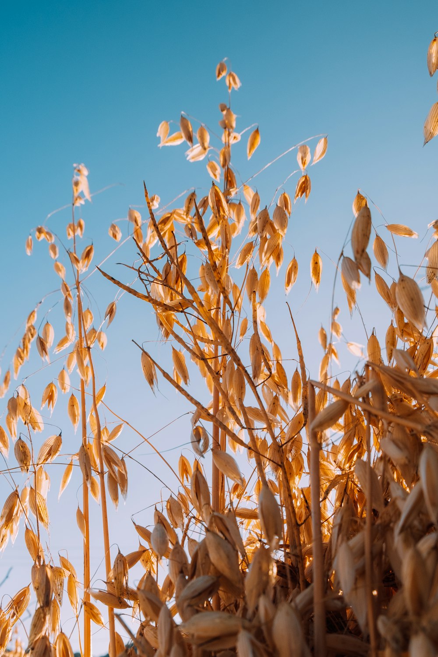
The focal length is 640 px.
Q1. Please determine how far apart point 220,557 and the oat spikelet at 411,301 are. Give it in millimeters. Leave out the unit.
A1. 116

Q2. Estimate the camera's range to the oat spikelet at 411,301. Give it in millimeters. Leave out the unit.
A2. 240

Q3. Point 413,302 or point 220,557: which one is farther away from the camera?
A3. point 413,302

